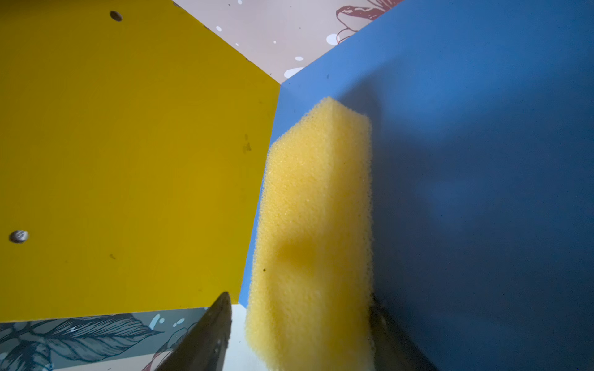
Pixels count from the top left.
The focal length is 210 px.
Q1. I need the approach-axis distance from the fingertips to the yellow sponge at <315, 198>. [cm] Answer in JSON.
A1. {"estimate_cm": 2.0}

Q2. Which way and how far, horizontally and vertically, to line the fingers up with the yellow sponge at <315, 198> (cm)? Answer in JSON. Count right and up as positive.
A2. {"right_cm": 1.0, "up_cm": 3.9}

